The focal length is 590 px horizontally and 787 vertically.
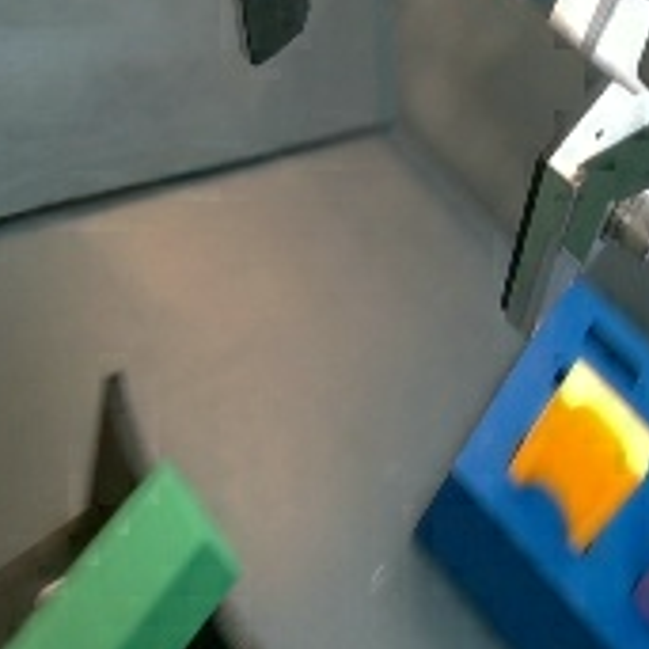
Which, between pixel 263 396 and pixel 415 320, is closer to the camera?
pixel 263 396

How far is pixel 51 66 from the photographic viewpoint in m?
0.36

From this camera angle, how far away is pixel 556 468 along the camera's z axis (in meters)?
0.31

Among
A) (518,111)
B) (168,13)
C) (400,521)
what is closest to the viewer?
(400,521)

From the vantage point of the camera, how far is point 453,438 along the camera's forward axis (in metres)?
0.39

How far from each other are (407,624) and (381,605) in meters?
0.01

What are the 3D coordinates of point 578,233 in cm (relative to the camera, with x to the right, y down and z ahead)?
(4.9, -1.3, 11.0)

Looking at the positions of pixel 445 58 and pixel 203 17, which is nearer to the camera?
pixel 203 17

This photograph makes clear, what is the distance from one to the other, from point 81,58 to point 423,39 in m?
0.34

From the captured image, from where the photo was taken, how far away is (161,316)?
35.7 centimetres

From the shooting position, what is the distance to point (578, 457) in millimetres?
303

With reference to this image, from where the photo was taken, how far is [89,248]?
1.198 ft

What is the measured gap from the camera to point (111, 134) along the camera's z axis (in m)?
0.39

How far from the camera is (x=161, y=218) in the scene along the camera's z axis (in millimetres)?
404

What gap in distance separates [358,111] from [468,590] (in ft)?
1.19

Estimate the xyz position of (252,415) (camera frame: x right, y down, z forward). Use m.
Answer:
(-0.040, 0.038, 0.343)

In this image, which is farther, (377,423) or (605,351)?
(605,351)

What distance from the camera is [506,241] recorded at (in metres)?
0.56

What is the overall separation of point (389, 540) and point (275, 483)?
67mm

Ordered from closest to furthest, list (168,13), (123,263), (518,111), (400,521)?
1. (400,521)
2. (123,263)
3. (168,13)
4. (518,111)

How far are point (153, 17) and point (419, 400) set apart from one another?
273 mm

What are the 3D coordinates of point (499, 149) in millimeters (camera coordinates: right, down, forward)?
(168, -126, 551)

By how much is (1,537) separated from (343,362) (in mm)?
203
